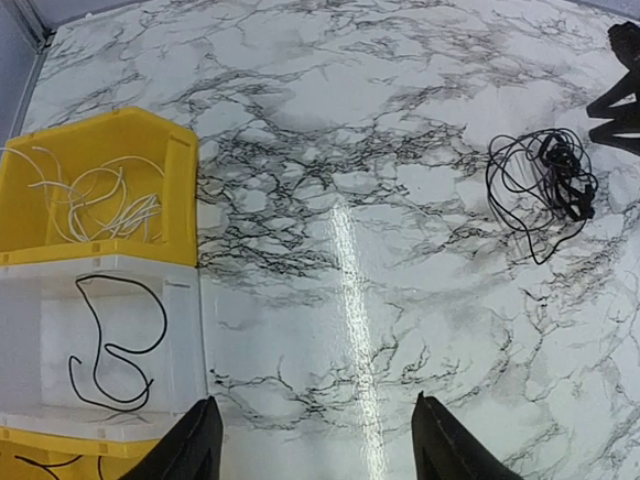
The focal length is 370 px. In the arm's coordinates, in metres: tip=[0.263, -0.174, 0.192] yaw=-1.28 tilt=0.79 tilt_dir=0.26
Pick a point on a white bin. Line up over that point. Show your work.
White bin: at (35, 322)
Spot straight below the gripper: (309, 380)
Offset right in the picture ≈ -0.249 m
Offset up in the picture ≈ 0.031 m
Picture right, in the arm's axes = (cos(yaw), sin(yaw)) = (cos(-1.28), sin(-1.28)) = (0.287, -0.958)
Picture up, in the arm's axes = (-sin(yaw), cos(yaw)) = (0.958, 0.287)
Move = offset right × picture right + offset up × picture up = -0.249 × (0.287, -0.958) + 0.031 × (0.958, 0.287) = (-0.042, 0.247) m
Target = tip + move = (0.263, -0.174) + (-0.042, 0.247) = (0.221, 0.073) m
Length of the move = √((-0.042)² + 0.247²) = 0.251 m
Lined up before moving (within 0.02 m)? 0.251 ≥ 0.02, so no
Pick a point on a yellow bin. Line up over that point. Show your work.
Yellow bin: at (23, 235)
Spot straight below the gripper: (309, 380)
Offset right in the picture ≈ -0.256 m
Offset up in the picture ≈ 0.105 m
Picture right, in the arm's axes = (cos(yaw), sin(yaw)) = (cos(-1.28), sin(-1.28)) = (0.287, -0.958)
Picture up, in the arm's axes = (-sin(yaw), cos(yaw)) = (0.958, 0.287)
Move = offset right × picture right + offset up × picture up = -0.256 × (0.287, -0.958) + 0.105 × (0.958, 0.287) = (0.027, 0.275) m
Target = tip + move = (0.263, -0.174) + (0.027, 0.275) = (0.290, 0.101) m
Length of the move = √(0.027² + 0.275²) = 0.276 m
Lined up before moving (within 0.02 m)? 0.276 ≥ 0.02, so no
